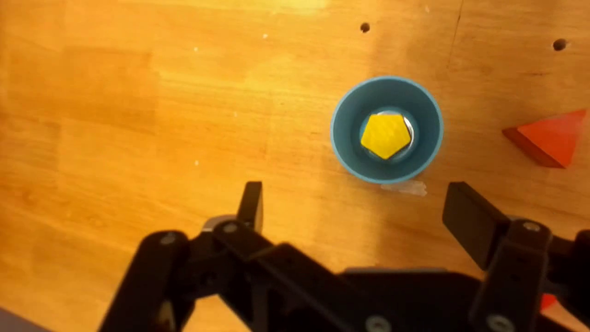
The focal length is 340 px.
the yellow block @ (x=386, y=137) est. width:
3.8 cm
